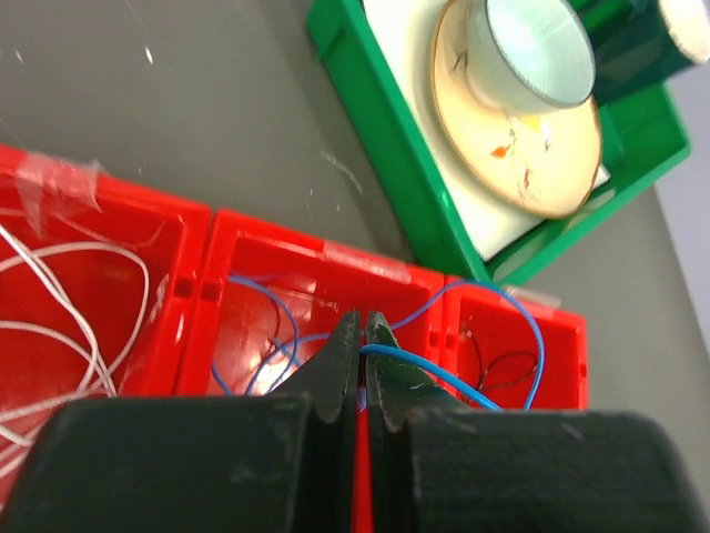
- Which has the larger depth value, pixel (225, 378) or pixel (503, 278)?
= pixel (503, 278)
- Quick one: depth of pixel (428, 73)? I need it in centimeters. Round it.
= 33
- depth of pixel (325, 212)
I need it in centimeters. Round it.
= 29
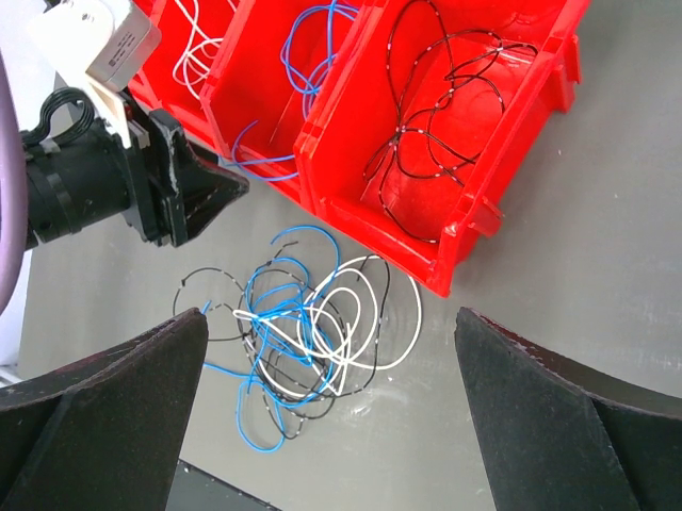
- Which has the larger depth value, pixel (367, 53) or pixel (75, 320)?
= pixel (75, 320)
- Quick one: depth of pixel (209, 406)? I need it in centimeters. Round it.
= 42
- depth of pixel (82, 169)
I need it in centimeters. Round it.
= 24
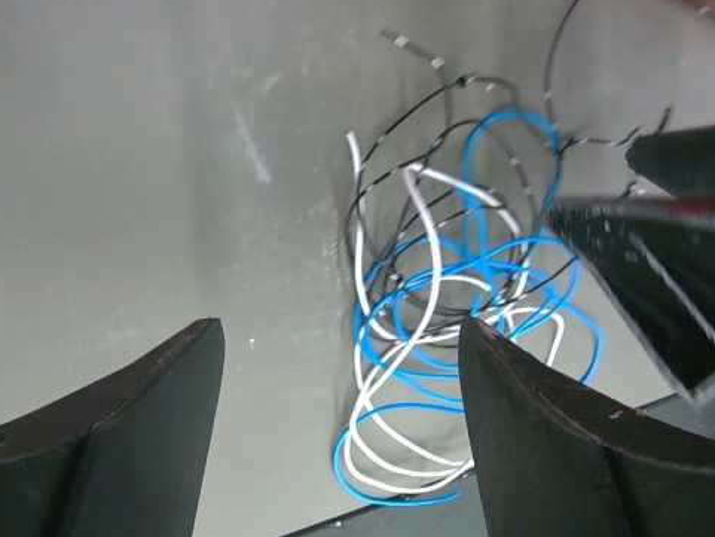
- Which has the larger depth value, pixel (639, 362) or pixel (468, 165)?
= pixel (639, 362)
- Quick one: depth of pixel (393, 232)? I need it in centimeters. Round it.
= 24
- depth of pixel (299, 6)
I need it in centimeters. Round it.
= 20
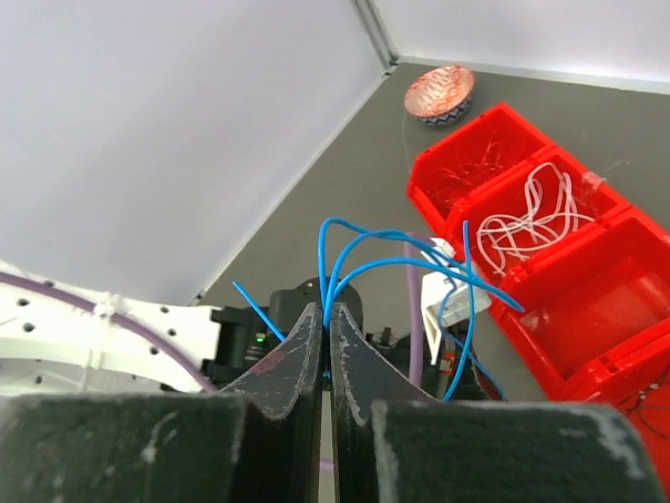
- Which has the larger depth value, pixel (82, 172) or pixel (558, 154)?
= pixel (82, 172)
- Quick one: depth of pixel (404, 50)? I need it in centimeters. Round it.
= 92
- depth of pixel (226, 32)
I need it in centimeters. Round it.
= 73
